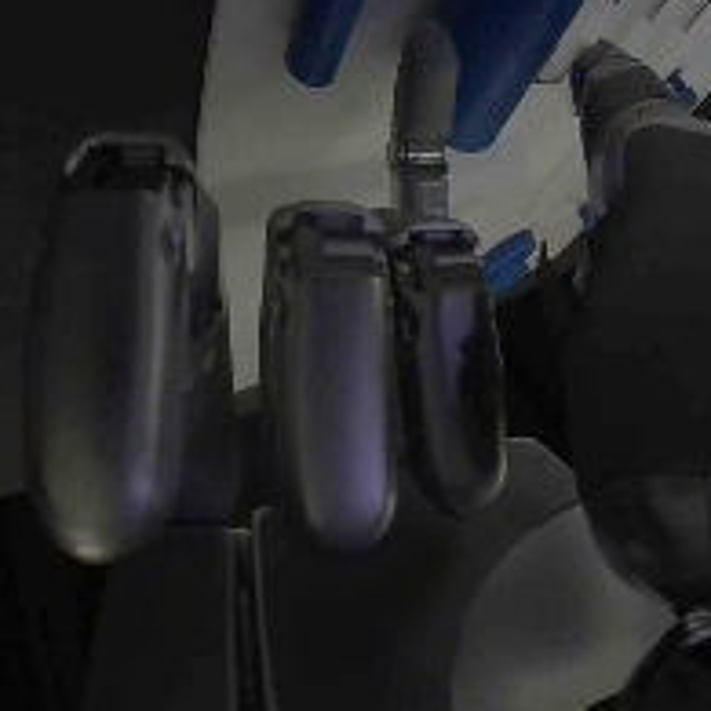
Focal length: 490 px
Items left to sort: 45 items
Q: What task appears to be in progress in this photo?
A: Possibly reaching for or sorting blue objects.
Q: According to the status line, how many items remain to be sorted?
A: 45 items
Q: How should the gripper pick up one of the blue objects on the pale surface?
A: Grip it gently across its narrow width.
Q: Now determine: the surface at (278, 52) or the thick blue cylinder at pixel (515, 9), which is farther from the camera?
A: That's the surface at (278, 52).
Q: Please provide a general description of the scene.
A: Dark, rounded robotic fingers occupy the foreground of a dimly lit view. Behind them is a pale surface with several blue, elongated objects on it. Another dark, jointed mechanical part extends along the right side.
